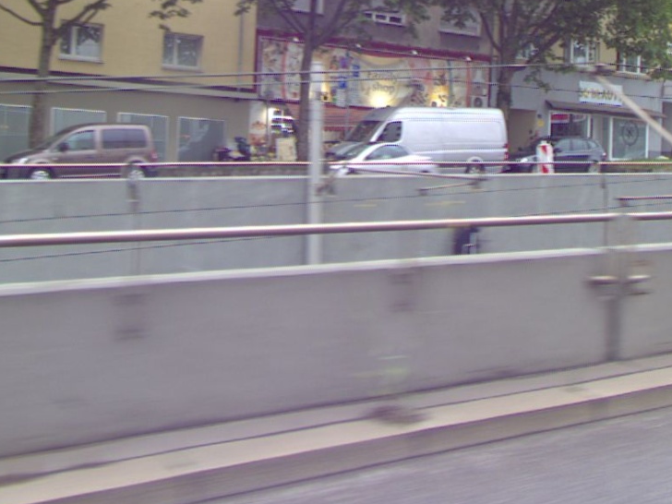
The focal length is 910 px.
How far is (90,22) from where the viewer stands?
111 ft

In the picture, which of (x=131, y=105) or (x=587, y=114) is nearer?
(x=131, y=105)

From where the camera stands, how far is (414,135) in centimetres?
3052

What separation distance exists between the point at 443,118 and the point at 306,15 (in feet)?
20.5

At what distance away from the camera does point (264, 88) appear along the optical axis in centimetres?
3695

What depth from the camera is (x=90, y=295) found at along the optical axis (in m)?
13.4

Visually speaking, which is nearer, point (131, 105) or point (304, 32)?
point (304, 32)

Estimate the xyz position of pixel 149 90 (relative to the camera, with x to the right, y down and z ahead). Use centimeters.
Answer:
(-730, -602, 3480)

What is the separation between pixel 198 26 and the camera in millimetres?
35363

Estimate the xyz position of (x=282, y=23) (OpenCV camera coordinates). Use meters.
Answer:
(-2.01, -8.18, 33.10)

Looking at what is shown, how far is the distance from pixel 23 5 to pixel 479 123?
16927mm

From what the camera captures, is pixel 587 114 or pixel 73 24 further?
pixel 587 114

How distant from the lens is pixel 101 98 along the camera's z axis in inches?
1335

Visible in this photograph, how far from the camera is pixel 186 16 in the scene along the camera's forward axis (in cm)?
3506

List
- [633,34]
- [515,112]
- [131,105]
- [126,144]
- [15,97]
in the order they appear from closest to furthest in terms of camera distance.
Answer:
[126,144] < [15,97] < [131,105] < [633,34] < [515,112]

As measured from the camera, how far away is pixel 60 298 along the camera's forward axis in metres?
13.2

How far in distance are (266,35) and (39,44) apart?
11.7 m

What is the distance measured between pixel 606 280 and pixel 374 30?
34951 mm

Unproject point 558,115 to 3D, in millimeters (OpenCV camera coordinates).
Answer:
(12226, -7247, 49923)

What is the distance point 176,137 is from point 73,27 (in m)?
5.68

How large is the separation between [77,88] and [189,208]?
70.3ft

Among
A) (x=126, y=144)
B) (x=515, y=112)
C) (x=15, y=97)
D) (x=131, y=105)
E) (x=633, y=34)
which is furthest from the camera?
(x=515, y=112)

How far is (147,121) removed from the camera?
115ft
